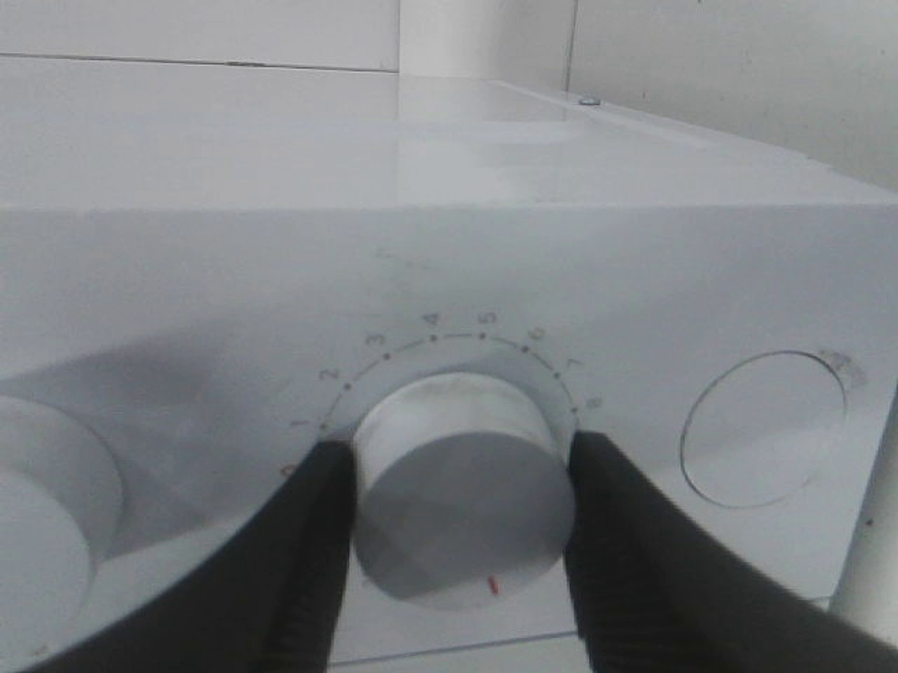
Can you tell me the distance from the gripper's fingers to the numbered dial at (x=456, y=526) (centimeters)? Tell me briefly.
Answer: Measured at the fingertips, my distance to the numbered dial at (x=456, y=526) is 1.3cm.
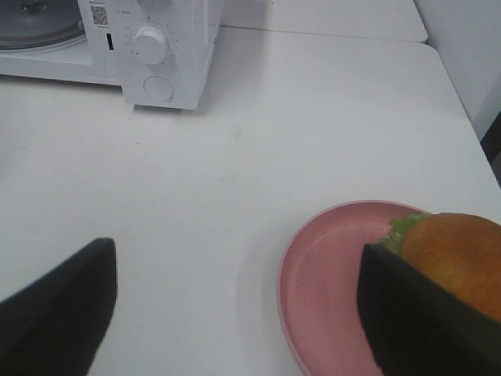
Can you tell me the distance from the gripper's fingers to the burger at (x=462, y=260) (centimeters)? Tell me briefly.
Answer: Measured at the fingertips, my distance to the burger at (x=462, y=260) is 22.9cm.
